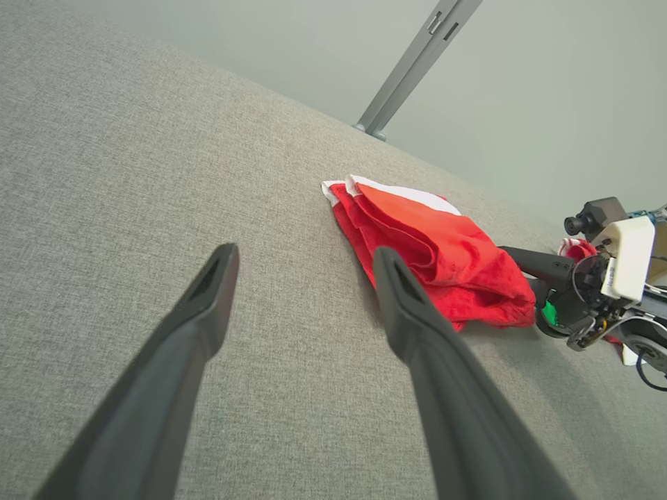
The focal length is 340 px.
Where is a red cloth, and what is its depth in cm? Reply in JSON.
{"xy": [470, 276], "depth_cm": 26.7}
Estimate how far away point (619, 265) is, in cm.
26.2
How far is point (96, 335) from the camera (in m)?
0.162
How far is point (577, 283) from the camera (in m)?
0.295
